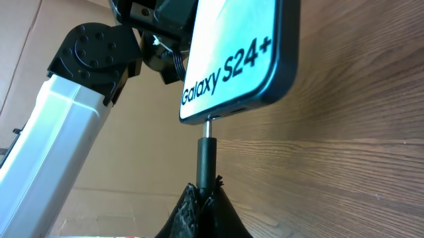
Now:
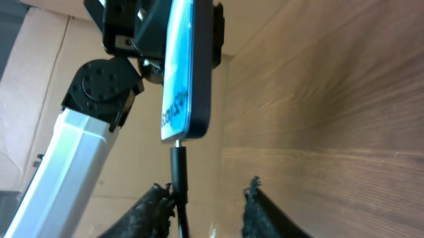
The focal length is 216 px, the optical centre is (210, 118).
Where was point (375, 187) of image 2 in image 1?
[379, 177]
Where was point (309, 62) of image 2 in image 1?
[309, 51]
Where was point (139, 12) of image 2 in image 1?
out of view
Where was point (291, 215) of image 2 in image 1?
[284, 208]
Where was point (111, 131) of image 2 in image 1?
[105, 104]
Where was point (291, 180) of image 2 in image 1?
[285, 171]
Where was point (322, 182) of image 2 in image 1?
[320, 173]
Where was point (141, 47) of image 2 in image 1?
moved
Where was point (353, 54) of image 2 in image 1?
[359, 43]
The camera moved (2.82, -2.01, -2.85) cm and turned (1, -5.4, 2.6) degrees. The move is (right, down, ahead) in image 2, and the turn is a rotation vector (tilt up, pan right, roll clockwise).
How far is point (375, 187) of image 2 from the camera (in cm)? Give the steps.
Match in image 1: (379, 177)
Lens distortion: small
Corrected for the turn = (379, 177) rotated by (-1, 5.4, -2.6) degrees = (418, 177)
Parallax in x = 418 − 375 = 43 px
Pixels from centre = 418 − 210 = 208 px
Depth = (focal length × move right − pixels from centre × move ahead) / parallax = (216 × 2.82 − 208 × (-2.85)) / 43 = (609.12 − (-592.8)) / 43 = 1201.92 / 43 = 28.0 cm
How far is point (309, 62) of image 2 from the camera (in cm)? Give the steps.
Match in image 1: (309, 51)
Lens distortion: small
Corrected for the turn = (309, 51) rotated by (-1, 5.4, -2.6) degrees = (331, 47)
Parallax in x = 331 − 309 = 22 px
Pixels from centre = 331 − 210 = 121 px
Depth = (focal length × move right − pixels from centre × move ahead) / parallax = (216 × 2.82 − 121 × (-2.85)) / 22 = (609.12 − (-344.85)) / 22 = 953.97 / 22 = 43.4 cm
